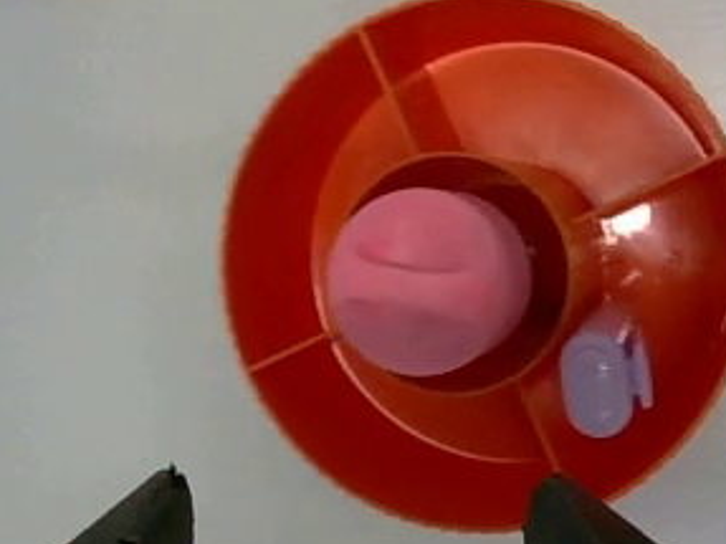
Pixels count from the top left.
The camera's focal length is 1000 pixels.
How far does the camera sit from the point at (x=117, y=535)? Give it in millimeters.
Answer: The point at (x=117, y=535) sits about 114 mm away.
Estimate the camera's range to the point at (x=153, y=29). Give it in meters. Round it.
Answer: Roughly 0.40 m.
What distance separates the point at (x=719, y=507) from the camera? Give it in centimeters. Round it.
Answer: Close to 35 cm.
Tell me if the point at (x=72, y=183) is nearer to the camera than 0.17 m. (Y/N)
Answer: N.
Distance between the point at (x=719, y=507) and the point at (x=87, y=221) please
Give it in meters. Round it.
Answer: Best guess: 0.27 m.
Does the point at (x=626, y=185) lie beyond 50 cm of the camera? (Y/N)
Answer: N.
